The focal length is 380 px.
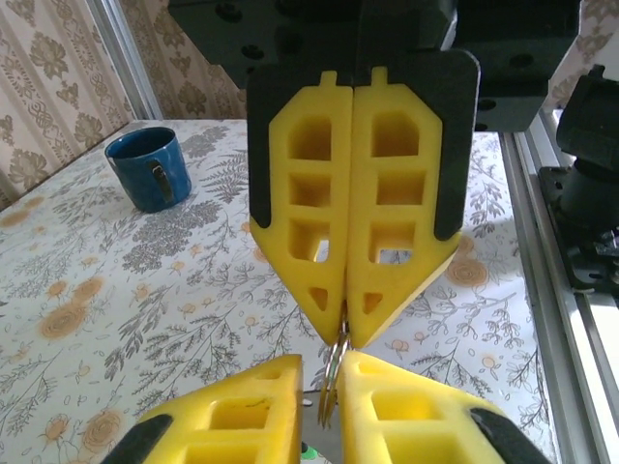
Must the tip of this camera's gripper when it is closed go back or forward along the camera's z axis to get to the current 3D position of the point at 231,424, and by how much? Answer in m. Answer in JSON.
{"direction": "back", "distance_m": 0.019}

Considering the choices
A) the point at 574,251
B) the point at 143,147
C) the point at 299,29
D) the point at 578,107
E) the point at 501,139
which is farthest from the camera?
the point at 501,139

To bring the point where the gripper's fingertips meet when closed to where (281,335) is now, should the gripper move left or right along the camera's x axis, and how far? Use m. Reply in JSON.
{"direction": "left", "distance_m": 0.029}

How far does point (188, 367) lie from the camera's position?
12.46 inches

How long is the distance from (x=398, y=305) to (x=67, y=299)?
1.385 feet

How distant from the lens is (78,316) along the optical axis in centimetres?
37.6

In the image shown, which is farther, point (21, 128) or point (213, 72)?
point (213, 72)

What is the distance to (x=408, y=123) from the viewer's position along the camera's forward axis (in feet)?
0.277

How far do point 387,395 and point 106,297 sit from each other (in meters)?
0.398

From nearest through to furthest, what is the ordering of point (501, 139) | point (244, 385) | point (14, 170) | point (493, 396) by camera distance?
point (244, 385)
point (493, 396)
point (501, 139)
point (14, 170)

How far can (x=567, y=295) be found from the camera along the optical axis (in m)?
0.327

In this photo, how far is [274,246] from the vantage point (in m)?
0.094

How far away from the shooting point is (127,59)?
0.747 meters

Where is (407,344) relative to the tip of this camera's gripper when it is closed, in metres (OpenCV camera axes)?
(0.076, 0.058, 0.215)

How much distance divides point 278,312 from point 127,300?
16.3 cm

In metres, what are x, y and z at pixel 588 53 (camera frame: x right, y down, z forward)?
(0.408, -0.265, 0.552)

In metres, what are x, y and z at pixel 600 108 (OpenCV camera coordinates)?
(0.233, -0.101, 0.303)

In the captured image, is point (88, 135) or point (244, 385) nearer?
point (244, 385)

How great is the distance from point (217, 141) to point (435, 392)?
648 mm

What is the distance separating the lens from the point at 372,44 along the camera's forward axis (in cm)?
8.3

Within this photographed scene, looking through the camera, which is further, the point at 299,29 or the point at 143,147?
the point at 143,147

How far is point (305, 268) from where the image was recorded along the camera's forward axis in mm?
93

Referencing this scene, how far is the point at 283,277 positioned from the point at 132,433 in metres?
0.046

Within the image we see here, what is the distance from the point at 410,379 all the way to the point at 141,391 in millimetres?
296

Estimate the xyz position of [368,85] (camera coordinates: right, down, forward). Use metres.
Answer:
(0.013, -0.033, 0.084)

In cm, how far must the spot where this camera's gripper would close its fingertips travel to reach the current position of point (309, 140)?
5.8

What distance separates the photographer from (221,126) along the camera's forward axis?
711 millimetres
